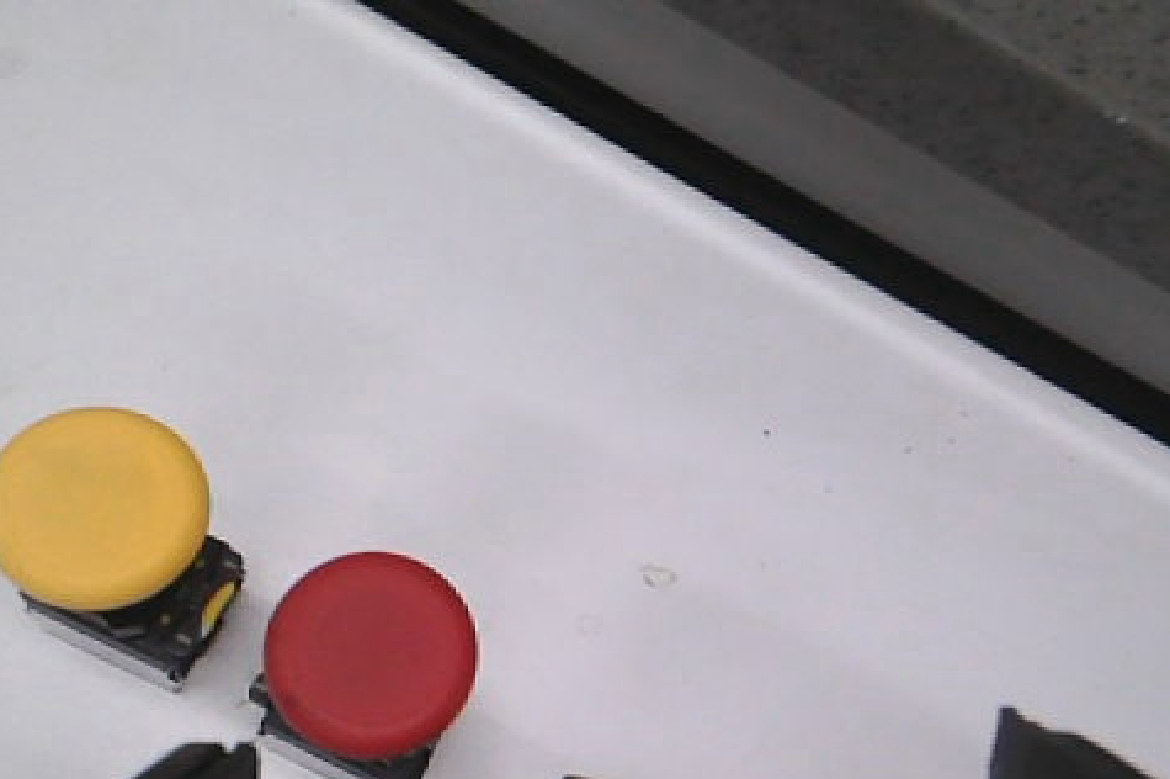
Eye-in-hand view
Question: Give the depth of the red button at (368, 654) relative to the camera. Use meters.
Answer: 0.222m from the camera.

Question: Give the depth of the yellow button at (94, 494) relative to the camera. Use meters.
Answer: 0.221m from the camera.

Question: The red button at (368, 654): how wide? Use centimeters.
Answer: My estimate is 3.8cm.

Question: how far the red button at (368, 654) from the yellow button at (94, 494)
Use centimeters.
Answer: I'd say 5.7cm.

